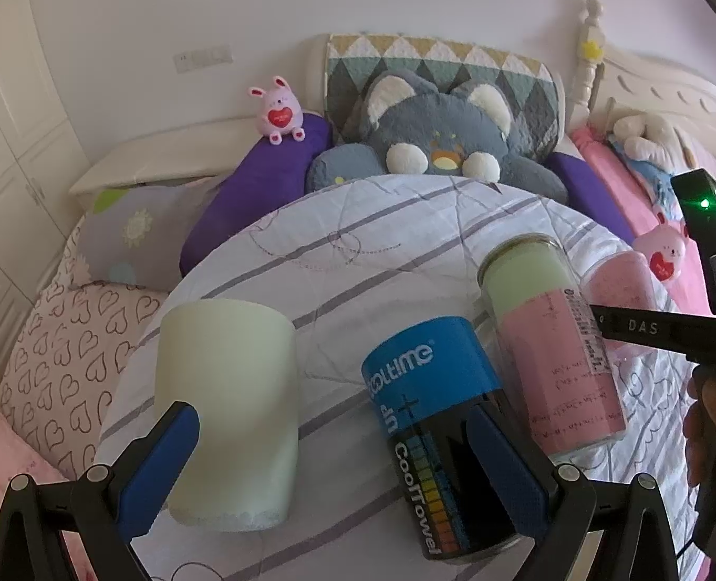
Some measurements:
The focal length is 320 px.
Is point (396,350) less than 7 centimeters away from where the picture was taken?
Nope.

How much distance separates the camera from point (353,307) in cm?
22.5 centimeters.

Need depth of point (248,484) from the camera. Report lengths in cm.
10.9 centimeters.

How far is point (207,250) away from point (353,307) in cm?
36.9 centimeters.

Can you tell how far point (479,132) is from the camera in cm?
66.2 centimeters.

